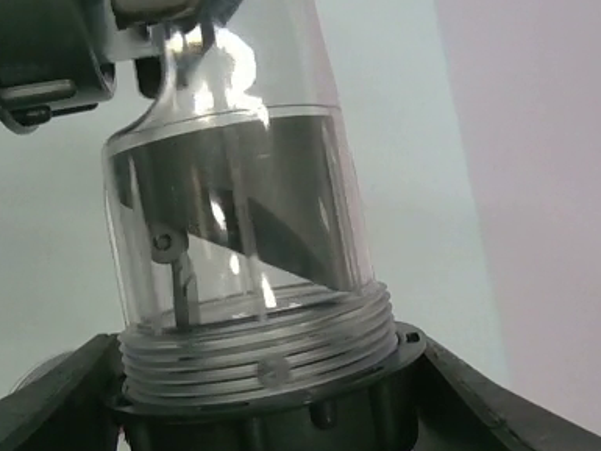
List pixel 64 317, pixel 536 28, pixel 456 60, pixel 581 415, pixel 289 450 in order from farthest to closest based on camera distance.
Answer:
pixel 456 60 > pixel 536 28 > pixel 581 415 > pixel 64 317 > pixel 289 450

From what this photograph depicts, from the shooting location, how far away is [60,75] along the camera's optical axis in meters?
0.109

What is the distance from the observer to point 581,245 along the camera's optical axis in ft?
2.276

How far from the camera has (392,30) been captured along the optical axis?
76.2 cm

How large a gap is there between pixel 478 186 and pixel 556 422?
729 mm

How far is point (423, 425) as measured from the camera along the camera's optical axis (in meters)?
0.122

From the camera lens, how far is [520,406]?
0.097 metres

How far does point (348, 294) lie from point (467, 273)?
2.100 feet

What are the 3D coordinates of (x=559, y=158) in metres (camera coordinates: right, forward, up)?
(0.297, 0.722, 0.076)

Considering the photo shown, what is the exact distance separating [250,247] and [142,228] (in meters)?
0.020

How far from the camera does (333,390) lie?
0.104 metres

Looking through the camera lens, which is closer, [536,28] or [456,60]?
[536,28]

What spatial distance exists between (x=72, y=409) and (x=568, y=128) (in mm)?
722

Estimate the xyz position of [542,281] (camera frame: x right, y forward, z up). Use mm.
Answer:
(280, 718, -66)

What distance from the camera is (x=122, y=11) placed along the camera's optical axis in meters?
0.100

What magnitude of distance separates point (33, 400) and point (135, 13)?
0.214 ft

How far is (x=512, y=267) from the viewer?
0.746 m

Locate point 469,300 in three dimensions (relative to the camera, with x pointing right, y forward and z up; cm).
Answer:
(19.5, 71.2, -8.8)

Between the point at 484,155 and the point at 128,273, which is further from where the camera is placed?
the point at 484,155

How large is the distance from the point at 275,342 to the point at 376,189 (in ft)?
1.805

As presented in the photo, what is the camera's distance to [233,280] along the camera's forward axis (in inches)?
4.19

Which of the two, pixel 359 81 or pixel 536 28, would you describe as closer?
pixel 359 81

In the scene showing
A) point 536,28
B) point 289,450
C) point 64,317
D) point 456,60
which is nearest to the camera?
point 289,450
